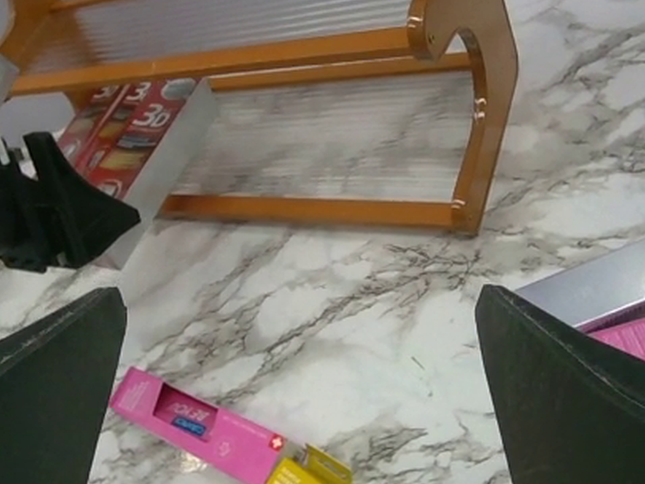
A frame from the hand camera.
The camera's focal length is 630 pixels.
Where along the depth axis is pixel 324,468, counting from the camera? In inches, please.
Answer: 15.6 in.
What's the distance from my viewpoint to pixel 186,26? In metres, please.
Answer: 0.535 m.
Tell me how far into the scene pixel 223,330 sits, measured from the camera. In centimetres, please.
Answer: 52.7 cm.
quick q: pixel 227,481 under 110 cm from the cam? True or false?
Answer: True.
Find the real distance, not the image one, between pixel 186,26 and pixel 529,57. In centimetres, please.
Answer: 30.5 cm.
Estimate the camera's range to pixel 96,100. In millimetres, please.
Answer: 713 mm.
